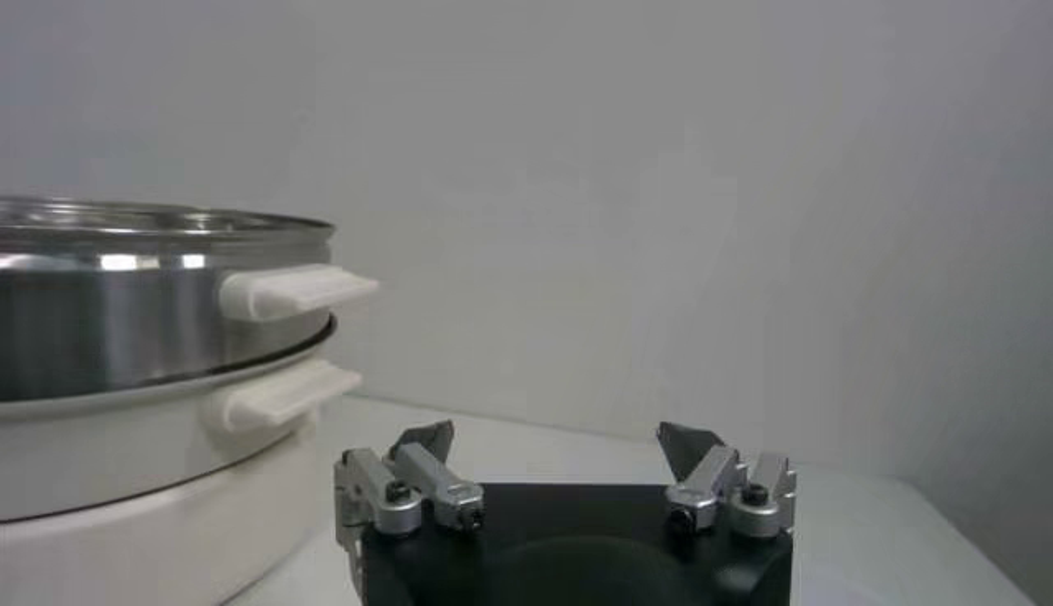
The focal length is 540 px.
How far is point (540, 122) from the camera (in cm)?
57.0
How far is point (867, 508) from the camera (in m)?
0.496
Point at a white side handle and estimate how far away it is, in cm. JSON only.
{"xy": [269, 295], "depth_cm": 26.9}
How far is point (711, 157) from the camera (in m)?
0.540
